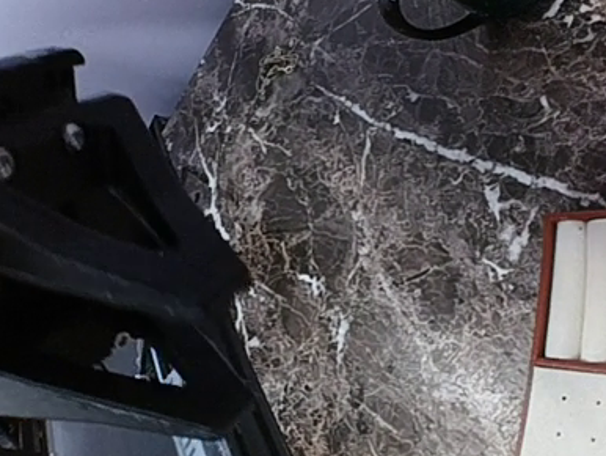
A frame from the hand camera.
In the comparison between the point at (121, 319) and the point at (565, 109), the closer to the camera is the point at (121, 319).
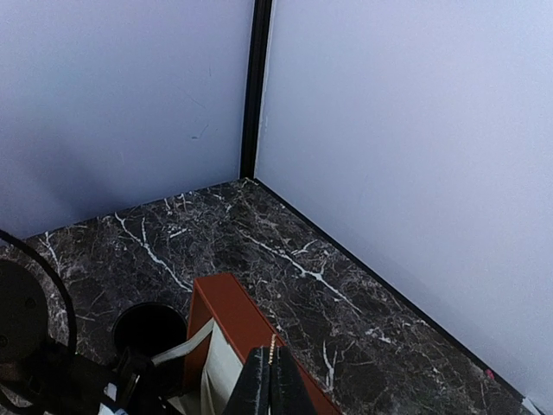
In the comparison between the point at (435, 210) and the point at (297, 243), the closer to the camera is the point at (435, 210).
